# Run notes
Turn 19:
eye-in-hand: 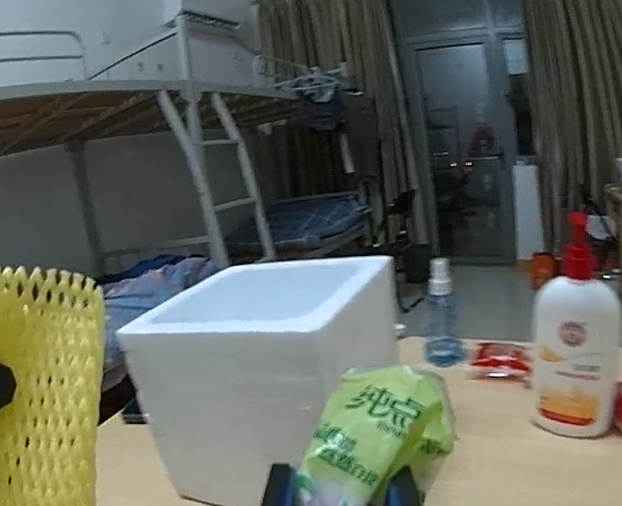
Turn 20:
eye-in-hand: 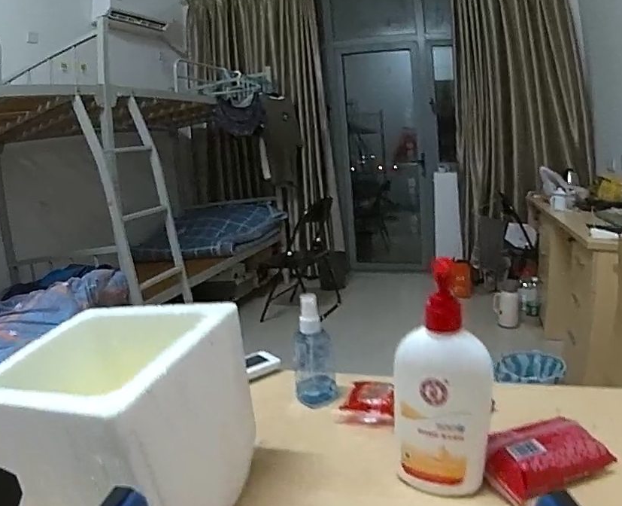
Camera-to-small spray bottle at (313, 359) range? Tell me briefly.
50.6 cm from the camera.

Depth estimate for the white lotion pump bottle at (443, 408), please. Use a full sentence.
The camera is 31.7 cm from the white lotion pump bottle at (443, 408).

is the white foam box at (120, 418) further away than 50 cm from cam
Nope

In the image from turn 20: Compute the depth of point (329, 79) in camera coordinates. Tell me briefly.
377.2 cm or so.

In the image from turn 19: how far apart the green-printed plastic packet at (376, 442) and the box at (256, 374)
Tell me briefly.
About 18.6 cm, straight-line.

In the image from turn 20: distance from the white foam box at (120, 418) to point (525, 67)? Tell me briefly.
I get 371.9 cm.

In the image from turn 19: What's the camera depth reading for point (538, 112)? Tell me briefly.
It's 320.4 cm away.

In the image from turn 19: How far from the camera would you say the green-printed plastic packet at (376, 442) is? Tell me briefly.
10.3 cm or so.

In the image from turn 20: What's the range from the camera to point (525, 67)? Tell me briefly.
Depth: 311.4 cm.

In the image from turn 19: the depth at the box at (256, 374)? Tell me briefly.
It's 27.9 cm away.

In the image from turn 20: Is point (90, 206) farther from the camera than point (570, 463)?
Yep

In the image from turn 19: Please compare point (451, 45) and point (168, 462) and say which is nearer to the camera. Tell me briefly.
Point (168, 462), by the look of it.

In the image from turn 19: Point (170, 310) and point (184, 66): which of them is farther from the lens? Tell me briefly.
Point (184, 66) is farther.

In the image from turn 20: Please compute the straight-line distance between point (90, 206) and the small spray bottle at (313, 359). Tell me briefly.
About 300.5 cm, straight-line.

